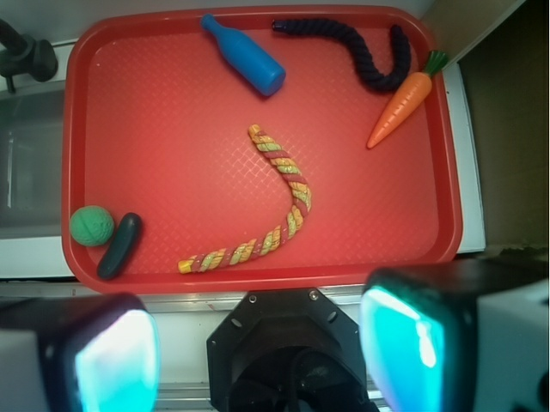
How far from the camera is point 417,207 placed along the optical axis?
31.1cm

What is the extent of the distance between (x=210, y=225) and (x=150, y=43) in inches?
8.69

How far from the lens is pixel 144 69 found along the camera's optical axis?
312mm

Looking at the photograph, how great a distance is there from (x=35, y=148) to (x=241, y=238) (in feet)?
0.871

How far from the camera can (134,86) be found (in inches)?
12.20

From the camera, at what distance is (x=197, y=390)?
0.966ft

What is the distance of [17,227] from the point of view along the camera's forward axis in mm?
309

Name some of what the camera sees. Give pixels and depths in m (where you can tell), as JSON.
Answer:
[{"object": "tray", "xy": [173, 112], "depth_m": 0.309}, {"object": "rope", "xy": [361, 53]}]

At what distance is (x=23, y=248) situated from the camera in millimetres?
307

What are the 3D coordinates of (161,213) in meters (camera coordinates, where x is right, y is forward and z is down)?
(-0.106, 0.300, 0.003)

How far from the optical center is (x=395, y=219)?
0.309 metres

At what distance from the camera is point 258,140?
0.302 metres

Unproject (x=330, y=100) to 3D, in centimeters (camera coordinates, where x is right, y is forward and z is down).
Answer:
(7.8, 31.6, -12.3)

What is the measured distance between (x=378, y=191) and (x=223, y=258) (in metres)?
0.183

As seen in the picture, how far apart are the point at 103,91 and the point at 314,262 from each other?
0.301 m
